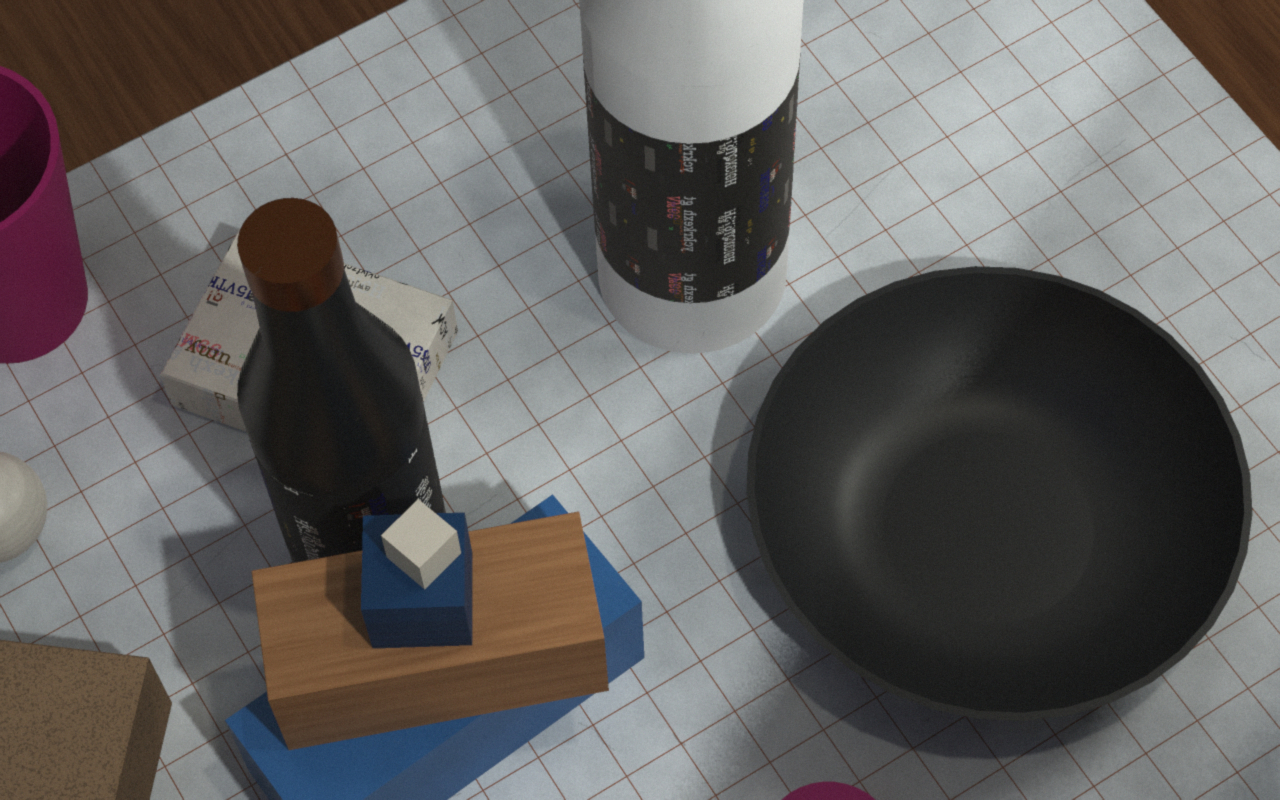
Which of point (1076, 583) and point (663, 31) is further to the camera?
point (1076, 583)

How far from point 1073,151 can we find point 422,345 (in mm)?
282

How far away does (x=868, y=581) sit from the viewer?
3.122 ft

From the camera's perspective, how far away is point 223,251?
103.1cm

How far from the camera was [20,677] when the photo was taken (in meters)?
0.896

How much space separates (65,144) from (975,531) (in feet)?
3.928

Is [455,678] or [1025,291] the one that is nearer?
[455,678]

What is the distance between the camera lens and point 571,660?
0.851 metres

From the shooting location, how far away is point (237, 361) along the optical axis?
976 millimetres

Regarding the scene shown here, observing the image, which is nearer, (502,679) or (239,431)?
(502,679)

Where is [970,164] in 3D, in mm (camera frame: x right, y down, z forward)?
(136, -97, 1043)

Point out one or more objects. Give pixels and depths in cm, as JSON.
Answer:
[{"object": "bowl", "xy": [999, 493], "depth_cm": 96.9}, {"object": "block", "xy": [411, 604], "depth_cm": 81.0}]

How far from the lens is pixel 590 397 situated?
0.996 metres

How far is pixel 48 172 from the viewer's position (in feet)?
3.023

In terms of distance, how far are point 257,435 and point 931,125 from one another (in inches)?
13.86

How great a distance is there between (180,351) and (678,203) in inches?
8.28

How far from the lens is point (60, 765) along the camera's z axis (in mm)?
881

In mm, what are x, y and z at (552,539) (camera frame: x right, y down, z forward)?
(-29, 47, 856)
